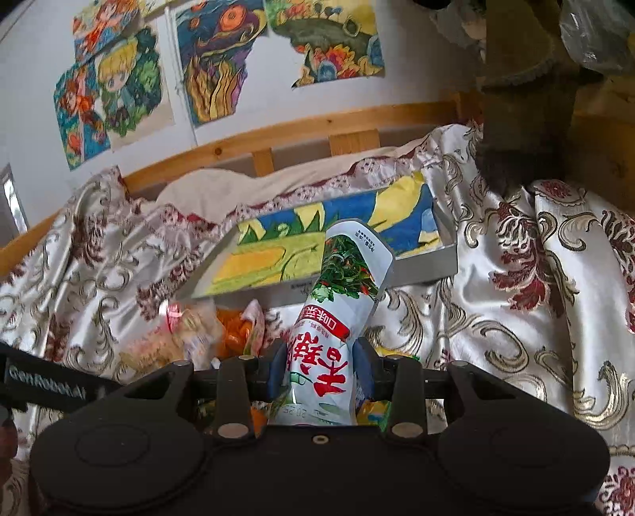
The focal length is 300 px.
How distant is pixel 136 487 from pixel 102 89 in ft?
3.49

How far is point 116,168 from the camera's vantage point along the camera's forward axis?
2.196 ft

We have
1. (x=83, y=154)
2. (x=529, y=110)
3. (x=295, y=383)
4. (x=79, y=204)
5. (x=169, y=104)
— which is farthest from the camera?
(x=83, y=154)

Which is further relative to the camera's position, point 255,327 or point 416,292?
point 416,292

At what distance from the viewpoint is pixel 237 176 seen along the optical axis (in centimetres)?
66.5

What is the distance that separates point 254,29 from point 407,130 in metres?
0.47

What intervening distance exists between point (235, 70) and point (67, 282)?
0.63 meters

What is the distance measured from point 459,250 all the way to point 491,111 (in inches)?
7.12

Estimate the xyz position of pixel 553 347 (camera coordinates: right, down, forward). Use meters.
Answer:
(0.201, 0.064, 0.193)

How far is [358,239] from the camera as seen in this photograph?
0.544 ft

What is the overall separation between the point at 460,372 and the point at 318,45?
30.63 inches

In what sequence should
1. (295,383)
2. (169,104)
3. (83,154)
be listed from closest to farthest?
(295,383), (169,104), (83,154)

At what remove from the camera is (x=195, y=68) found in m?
0.60

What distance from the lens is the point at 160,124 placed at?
67.8cm

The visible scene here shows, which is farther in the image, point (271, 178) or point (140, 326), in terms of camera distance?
point (271, 178)

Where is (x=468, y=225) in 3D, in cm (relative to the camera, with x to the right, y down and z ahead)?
(19.3, -6.4, 35.5)

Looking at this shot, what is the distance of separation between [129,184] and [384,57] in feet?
2.55

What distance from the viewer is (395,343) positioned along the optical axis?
0.832 feet

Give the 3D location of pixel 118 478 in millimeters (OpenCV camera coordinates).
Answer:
(-36, 36, 33)

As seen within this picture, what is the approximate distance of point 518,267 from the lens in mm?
251

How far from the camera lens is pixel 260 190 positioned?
0.63 metres

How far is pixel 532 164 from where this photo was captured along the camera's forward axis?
27.9 centimetres

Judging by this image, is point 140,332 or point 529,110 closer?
point 529,110
